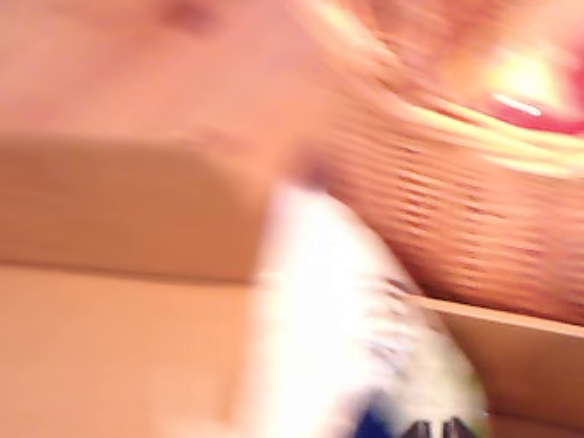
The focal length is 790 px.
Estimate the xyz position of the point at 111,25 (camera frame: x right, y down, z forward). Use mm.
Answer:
(-113, -123, 543)

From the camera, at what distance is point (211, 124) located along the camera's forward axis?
1.537 feet

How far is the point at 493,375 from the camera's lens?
1.002ft

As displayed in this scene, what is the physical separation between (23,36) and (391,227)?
332 mm

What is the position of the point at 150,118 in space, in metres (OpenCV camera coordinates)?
(-0.079, -0.056, 0.475)

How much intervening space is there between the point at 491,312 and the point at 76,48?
0.344m

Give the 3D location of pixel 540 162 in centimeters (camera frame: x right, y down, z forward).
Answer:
(8.2, -1.9, 25.7)

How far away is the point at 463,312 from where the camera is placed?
0.289 m

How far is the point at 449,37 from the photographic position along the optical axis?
41.6 centimetres

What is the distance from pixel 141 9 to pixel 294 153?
178 mm

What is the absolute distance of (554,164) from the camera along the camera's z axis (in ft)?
0.839

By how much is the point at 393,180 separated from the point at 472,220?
0.032m

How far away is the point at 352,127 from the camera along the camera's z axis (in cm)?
28.6

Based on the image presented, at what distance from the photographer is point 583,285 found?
297mm

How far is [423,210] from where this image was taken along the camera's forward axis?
28.9cm

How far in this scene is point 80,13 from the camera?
0.555m

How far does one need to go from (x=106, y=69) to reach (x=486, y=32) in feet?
0.765

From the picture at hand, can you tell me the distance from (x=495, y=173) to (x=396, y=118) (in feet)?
0.127
